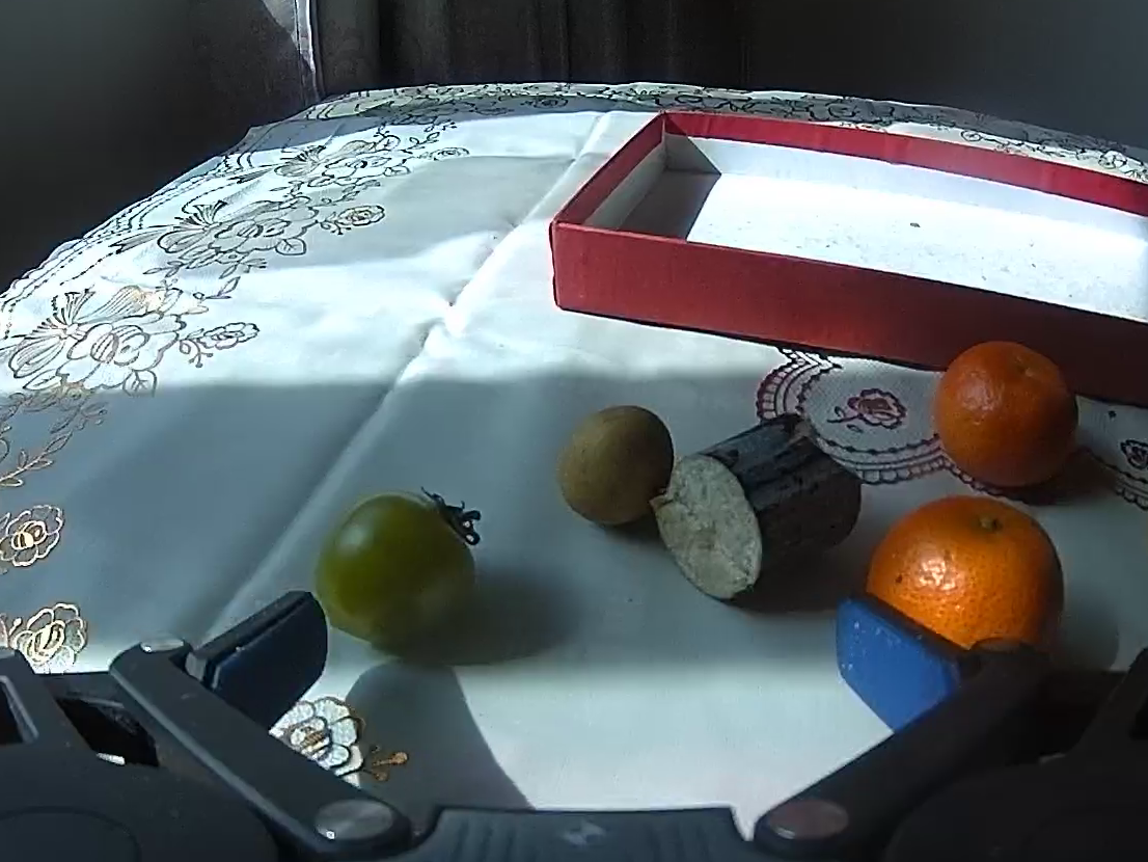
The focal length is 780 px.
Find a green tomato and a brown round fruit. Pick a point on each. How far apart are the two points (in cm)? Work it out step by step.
Green tomato: pixel (393, 570), depth ~ 15.3 cm
Brown round fruit: pixel (618, 453), depth ~ 18.4 cm
Gap in the image plane ~ 5.2 cm
Depth gap = 18.4 - 15.3 = 3.1 cm
Straight-line distance = sqrt(gap in the image plane**2 + depth gap**2) = sqrt(5.2**2 + 3.1**2) = 6.1 cm
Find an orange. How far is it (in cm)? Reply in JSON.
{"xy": [964, 566], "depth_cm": 13.7}
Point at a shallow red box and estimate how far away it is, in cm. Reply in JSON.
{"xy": [831, 238], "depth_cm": 33.3}
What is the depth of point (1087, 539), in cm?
18.1
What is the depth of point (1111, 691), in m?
0.08
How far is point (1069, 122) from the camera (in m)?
1.05
